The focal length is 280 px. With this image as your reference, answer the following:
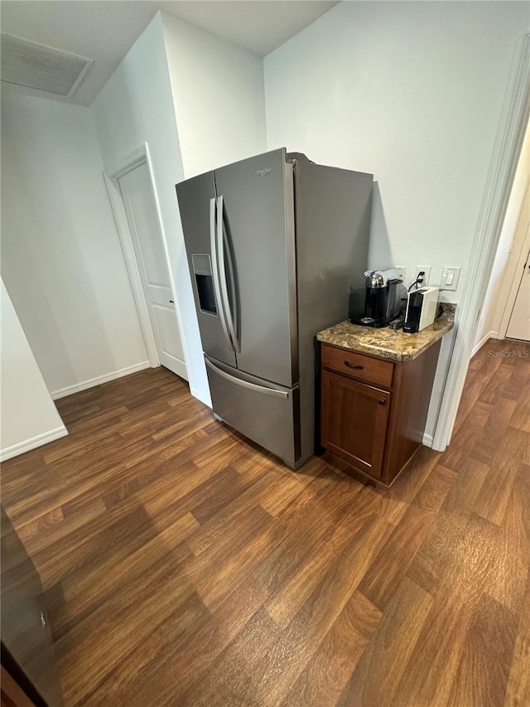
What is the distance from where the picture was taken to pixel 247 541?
142cm

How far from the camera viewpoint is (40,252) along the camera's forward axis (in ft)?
8.57

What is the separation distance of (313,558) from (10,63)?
3580 mm

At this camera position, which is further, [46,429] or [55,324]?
[55,324]

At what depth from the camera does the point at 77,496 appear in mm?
1757

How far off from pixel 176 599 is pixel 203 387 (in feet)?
5.13

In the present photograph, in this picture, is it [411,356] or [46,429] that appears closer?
[411,356]

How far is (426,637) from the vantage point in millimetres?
1050

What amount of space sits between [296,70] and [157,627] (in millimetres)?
3143

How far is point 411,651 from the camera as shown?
1.02 metres

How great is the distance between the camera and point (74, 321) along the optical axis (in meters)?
2.89

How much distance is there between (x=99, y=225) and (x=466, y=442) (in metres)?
3.74

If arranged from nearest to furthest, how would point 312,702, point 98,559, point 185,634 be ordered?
point 312,702 < point 185,634 < point 98,559

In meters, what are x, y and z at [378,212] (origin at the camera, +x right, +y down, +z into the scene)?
(0.70, -0.86, 1.72)

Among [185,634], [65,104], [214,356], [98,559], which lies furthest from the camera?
[65,104]

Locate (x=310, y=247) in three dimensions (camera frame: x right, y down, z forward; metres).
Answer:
(0.22, -0.52, 1.38)

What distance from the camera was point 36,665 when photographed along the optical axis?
2.59 ft

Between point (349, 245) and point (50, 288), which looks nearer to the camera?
point (349, 245)

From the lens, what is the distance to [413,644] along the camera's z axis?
1.04 meters

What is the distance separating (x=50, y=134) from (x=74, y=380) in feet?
7.49

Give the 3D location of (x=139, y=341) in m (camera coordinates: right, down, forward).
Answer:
(-1.51, -0.15, 3.38)

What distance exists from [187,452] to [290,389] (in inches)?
39.1

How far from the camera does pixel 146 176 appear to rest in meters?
2.38
